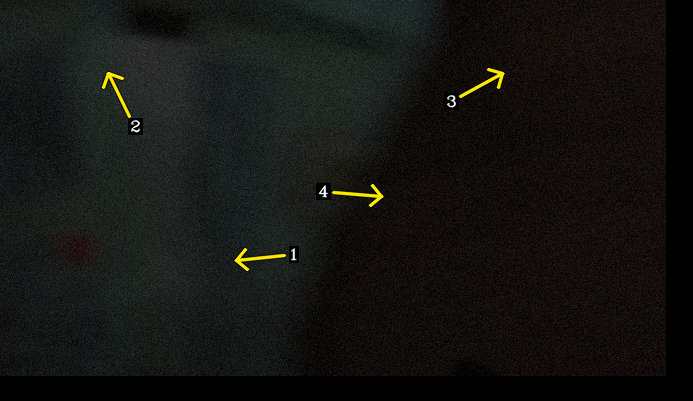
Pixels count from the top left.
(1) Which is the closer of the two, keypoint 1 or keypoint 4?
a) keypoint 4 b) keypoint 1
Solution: b
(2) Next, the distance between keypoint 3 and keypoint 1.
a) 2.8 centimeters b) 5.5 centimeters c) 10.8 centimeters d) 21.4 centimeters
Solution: b
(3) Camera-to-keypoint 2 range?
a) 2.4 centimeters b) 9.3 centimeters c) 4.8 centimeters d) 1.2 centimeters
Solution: b
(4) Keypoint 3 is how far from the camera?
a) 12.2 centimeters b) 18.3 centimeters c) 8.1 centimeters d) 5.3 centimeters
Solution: a
